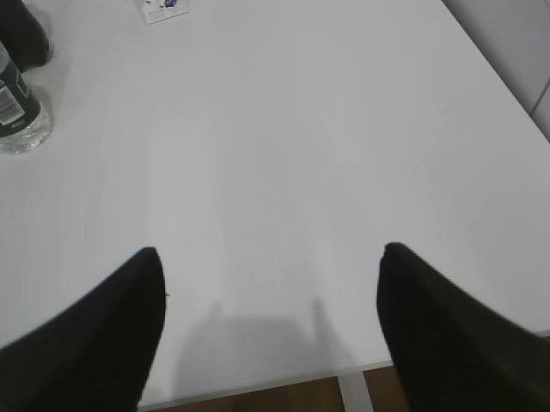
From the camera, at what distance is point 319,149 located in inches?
13.95

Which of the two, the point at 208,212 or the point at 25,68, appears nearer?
the point at 208,212

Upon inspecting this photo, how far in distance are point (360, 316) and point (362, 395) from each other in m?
0.046

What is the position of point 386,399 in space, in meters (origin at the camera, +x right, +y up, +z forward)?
(0.065, -0.124, 0.251)

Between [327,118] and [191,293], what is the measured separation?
190 mm

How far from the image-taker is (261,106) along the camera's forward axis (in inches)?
15.23

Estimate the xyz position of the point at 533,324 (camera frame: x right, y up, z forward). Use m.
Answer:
(0.161, -0.084, 0.267)

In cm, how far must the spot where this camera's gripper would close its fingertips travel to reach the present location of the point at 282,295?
17.2

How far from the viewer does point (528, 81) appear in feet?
1.261

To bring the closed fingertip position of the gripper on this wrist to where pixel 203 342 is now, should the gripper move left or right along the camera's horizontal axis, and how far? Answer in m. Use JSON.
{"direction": "left", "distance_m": 0.046}

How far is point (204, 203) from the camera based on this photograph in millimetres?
331

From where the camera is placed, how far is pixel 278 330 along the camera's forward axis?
27.4cm

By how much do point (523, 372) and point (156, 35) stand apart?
0.467m

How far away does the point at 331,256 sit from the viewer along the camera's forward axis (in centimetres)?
30.0

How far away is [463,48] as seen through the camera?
0.411 metres

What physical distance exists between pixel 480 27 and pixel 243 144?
11.01 inches

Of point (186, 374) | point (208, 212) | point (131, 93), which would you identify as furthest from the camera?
point (131, 93)

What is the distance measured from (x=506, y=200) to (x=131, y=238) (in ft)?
0.926

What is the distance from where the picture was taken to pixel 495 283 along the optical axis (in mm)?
283

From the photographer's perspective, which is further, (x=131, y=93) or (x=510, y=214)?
(x=131, y=93)

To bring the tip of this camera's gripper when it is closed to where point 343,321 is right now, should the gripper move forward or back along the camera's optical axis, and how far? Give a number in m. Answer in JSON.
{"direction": "forward", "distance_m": 0.154}

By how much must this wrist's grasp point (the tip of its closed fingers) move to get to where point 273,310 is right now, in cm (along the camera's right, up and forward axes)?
(-0.1, -5.5, 16.0)

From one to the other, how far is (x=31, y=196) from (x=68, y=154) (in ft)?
0.153

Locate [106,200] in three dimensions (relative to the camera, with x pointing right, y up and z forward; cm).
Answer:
(-13.6, -0.8, 33.9)

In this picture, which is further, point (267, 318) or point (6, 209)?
point (6, 209)

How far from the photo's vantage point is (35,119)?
0.357 metres

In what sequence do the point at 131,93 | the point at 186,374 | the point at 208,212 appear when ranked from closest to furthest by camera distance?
the point at 186,374 < the point at 208,212 < the point at 131,93
